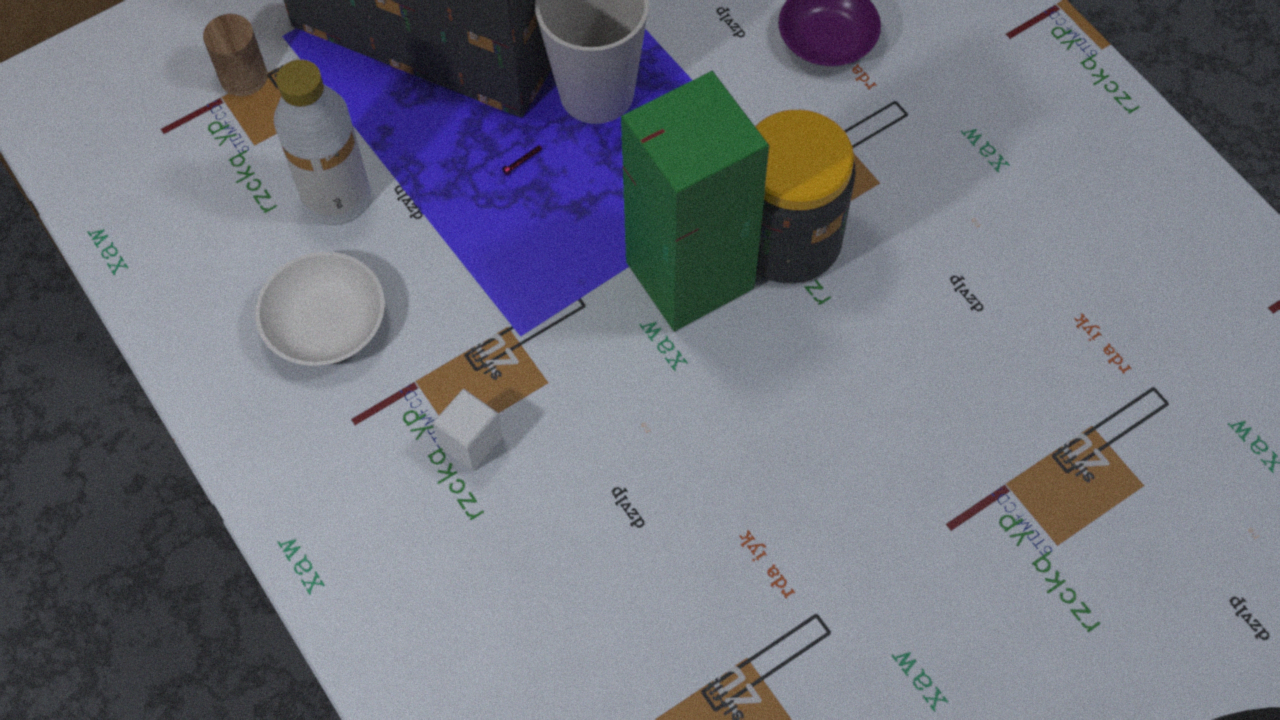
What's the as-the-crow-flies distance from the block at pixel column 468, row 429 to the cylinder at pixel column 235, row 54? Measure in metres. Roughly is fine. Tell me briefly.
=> It's about 0.4 m.
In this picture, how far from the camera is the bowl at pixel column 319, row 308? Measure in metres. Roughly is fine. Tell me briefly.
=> Estimated at 1.2 m.
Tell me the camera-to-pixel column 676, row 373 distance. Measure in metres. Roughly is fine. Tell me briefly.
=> Pixel column 676, row 373 sits about 1.2 m away.
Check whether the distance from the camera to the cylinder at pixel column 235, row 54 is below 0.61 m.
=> no
